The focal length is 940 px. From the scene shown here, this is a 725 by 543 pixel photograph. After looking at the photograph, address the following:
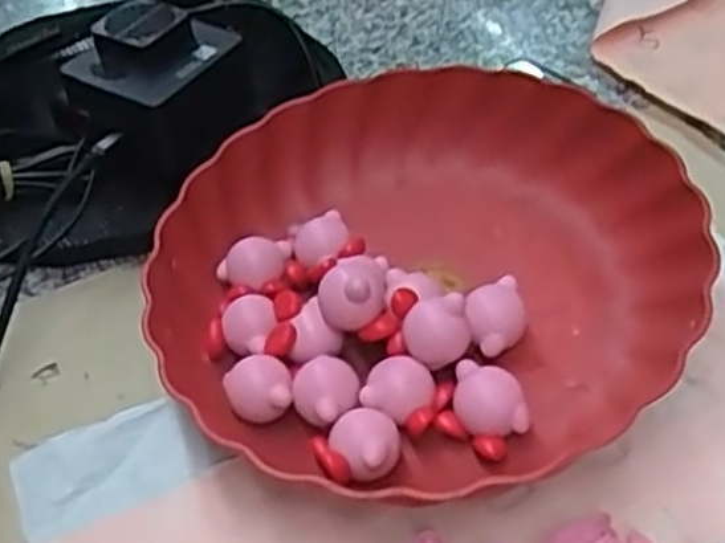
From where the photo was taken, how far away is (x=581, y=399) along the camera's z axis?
407 mm

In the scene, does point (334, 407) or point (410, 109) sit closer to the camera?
point (334, 407)

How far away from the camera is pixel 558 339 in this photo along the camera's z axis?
0.431 metres

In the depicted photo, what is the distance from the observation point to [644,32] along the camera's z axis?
64.0cm

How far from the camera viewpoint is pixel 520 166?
1.658 feet

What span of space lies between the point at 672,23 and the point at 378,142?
26.6 centimetres

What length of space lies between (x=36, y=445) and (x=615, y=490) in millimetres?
250

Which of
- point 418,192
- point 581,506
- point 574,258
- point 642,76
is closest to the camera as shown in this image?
point 581,506

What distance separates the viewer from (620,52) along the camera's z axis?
620mm

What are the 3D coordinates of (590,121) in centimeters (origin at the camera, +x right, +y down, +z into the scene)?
(11.7, -7.7, 48.2)

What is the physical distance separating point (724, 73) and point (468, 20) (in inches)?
7.02

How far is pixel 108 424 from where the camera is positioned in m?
0.415

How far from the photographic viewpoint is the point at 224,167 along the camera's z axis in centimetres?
47.8

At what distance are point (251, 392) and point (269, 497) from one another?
0.148ft

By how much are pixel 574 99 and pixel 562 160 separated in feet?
0.106

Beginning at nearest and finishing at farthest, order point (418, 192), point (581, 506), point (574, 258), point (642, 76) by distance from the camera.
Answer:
point (581, 506)
point (574, 258)
point (418, 192)
point (642, 76)

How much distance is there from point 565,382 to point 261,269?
158mm

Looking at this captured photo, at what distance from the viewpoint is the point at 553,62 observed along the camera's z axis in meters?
0.632

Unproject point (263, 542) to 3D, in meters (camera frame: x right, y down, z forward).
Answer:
(-0.040, 0.108, 0.374)

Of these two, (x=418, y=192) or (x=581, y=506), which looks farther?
(x=418, y=192)

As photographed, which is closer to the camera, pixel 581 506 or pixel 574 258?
pixel 581 506

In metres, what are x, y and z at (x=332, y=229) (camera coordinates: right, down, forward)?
(-0.015, -0.021, 0.476)

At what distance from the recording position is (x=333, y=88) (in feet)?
1.674
